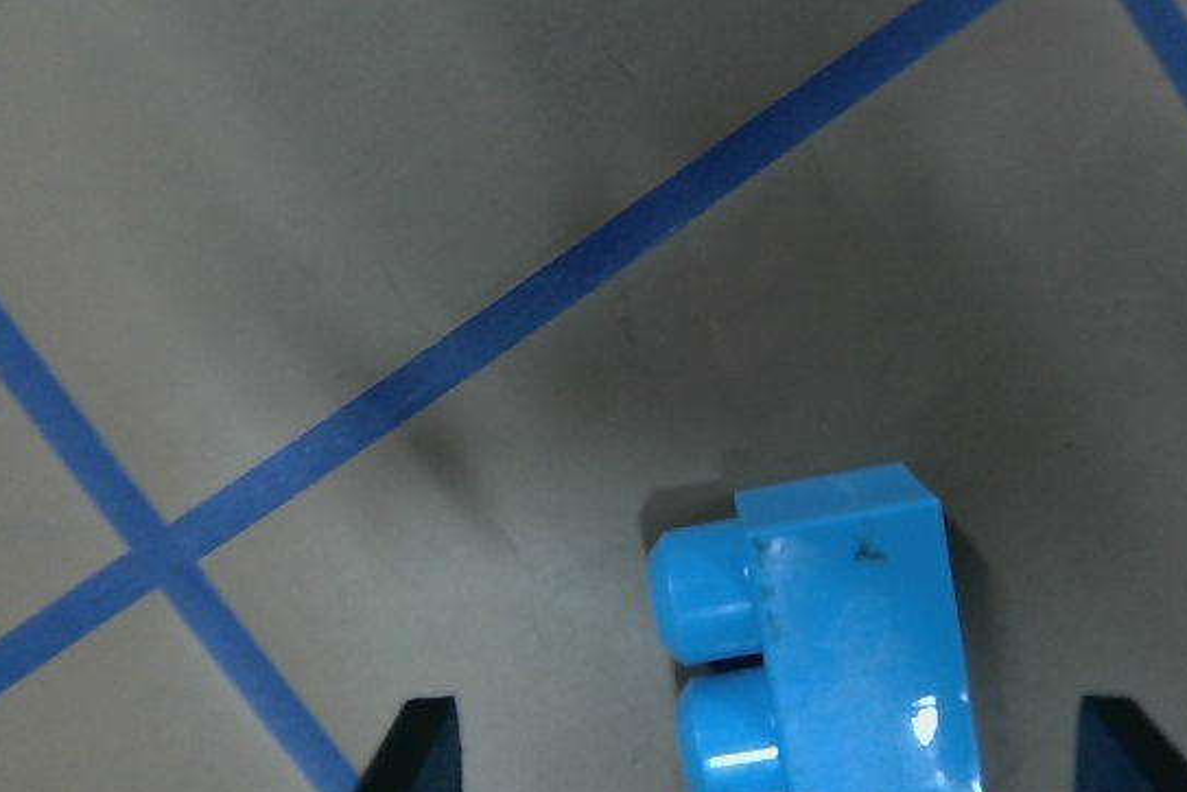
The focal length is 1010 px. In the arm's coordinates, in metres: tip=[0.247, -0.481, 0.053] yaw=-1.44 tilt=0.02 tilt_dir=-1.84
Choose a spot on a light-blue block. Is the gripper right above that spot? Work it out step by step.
Light-blue block: pixel (833, 762)
Going straight down, the gripper lands at: (764, 663)
Offset right in the picture ~ 0.012 m
Offset up in the picture ~ -0.018 m
Picture right, in the arm's axes = (cos(yaw), sin(yaw)) = (cos(-1.44), sin(-1.44)) = (0.130, -0.991)
Picture up, in the arm's axes = (-sin(yaw), cos(yaw)) = (0.991, 0.130)
Move = offset right * picture right + offset up * picture up = 0.012 * (0.130, -0.991) + (-0.018) * (0.991, 0.130) = (-0.016, -0.014) m
Goal = tip + move = (0.247, -0.481) + (-0.016, -0.014) = (0.231, -0.495) m
Length of the move = sqrt((-0.016)**2 + (-0.014)**2) = 0.021 m
Lined up (within 0.02 m)? 0.021 >= 0.02, so no
